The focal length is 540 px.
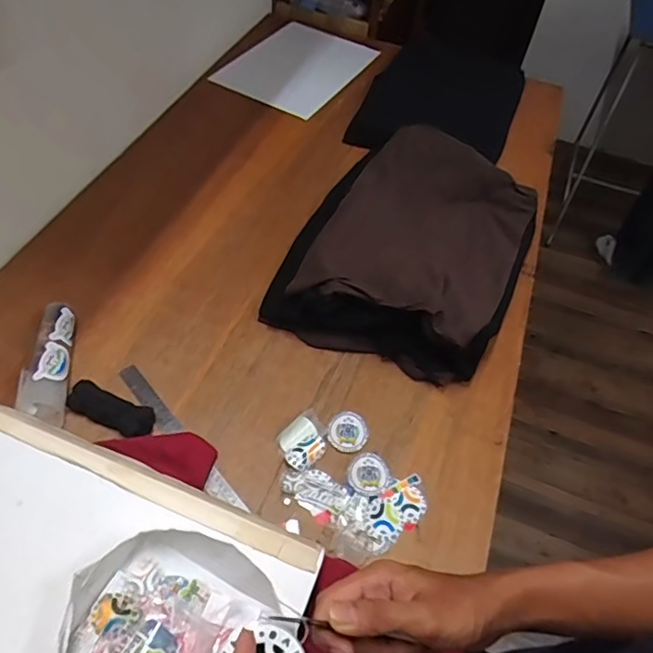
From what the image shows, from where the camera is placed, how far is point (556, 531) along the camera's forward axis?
1546 millimetres

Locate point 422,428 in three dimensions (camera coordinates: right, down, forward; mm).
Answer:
(147, 157, 825)

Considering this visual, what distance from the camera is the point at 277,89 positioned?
1.54 metres

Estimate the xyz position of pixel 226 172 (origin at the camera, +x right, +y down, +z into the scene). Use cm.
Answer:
(-21.4, -33.1, 115.6)

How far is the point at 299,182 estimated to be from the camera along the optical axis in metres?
1.12

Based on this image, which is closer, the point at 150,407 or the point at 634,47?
the point at 150,407

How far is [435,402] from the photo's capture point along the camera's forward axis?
856 millimetres

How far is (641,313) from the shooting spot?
2136mm

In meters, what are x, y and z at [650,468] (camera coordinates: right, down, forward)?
(1.030, 0.452, 1.712)

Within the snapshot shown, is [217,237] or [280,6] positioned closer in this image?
[217,237]

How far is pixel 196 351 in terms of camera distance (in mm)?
879

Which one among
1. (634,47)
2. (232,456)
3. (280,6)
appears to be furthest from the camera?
(634,47)

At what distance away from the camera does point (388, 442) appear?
801mm

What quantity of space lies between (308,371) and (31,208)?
0.81 m

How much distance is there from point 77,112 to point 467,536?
1.16 metres

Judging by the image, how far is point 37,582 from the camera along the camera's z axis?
500 mm

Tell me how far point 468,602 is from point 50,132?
1.22 m

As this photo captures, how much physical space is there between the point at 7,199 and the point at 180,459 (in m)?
0.81

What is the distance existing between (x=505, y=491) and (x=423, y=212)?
3.083 feet

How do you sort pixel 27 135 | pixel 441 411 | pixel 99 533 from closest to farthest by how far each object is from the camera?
pixel 99 533 → pixel 441 411 → pixel 27 135

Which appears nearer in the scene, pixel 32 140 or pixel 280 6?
pixel 32 140

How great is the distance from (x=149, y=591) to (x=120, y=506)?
0.305 ft

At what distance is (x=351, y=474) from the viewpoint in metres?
0.77
